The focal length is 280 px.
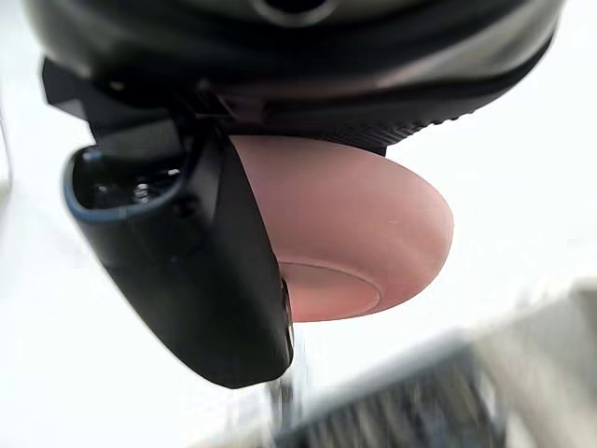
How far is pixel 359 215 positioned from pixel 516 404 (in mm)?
228

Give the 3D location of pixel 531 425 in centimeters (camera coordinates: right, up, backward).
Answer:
(16.6, -14.4, -19.7)

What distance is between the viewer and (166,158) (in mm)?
50

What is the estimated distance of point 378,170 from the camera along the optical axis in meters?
0.080

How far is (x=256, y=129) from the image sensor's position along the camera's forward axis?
2.61 inches

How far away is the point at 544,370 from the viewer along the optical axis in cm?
19.8

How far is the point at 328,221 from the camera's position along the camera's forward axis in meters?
0.082

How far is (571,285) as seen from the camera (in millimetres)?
201

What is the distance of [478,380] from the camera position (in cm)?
21.2

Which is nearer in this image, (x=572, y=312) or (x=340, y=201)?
(x=340, y=201)

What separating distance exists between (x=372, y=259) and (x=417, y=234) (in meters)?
0.017

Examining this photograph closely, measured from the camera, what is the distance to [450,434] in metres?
0.212

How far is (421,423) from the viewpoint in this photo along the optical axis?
0.220 m

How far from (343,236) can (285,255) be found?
18 mm

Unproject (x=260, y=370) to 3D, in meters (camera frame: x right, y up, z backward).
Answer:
(-0.012, -0.040, -0.078)

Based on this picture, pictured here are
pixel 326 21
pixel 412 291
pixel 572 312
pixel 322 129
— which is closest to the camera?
pixel 326 21

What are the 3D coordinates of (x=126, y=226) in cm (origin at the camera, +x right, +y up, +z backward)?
(-3.0, 0.0, -4.7)

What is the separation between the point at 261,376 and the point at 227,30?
3.19 inches

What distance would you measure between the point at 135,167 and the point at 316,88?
0.035 meters

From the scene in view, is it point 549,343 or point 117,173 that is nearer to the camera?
point 117,173

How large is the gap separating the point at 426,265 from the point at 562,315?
18.3 centimetres

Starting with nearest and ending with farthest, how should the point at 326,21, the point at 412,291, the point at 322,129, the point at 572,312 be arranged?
the point at 326,21 < the point at 322,129 < the point at 412,291 < the point at 572,312

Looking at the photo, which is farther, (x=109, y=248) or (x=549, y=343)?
(x=549, y=343)
